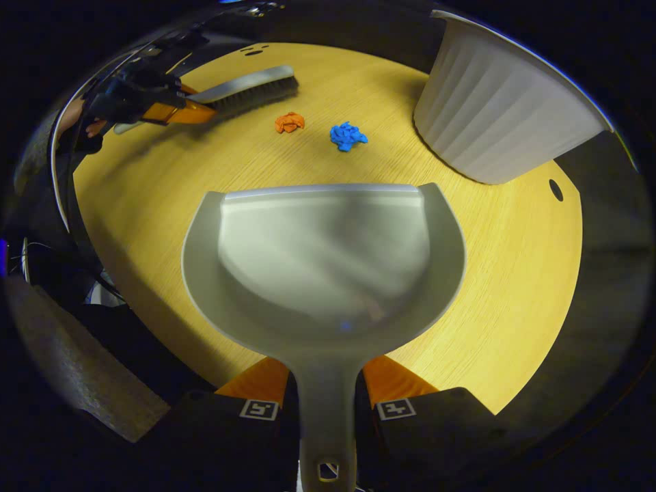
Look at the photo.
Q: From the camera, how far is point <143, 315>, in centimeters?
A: 18.5 cm
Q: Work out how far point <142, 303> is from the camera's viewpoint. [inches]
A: 7.4 in
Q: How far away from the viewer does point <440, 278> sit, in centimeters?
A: 14.6 cm
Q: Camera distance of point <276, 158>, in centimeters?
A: 22.7 cm
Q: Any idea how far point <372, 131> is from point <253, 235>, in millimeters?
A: 203 mm
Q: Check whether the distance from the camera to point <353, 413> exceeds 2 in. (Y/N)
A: Y
